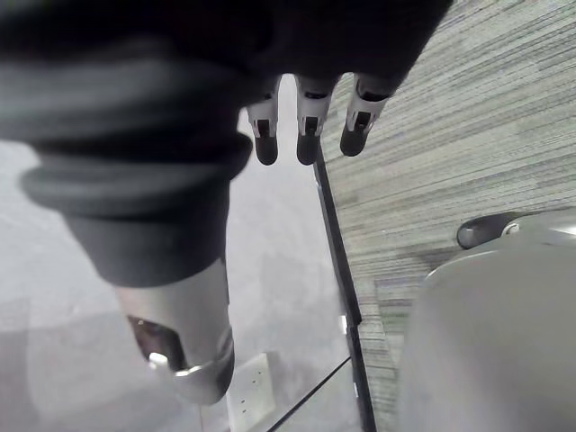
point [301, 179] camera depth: 65.2 cm.
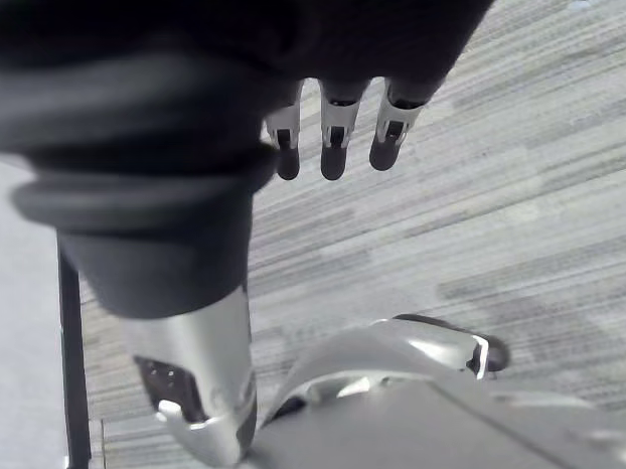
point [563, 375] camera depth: 49.1 cm.
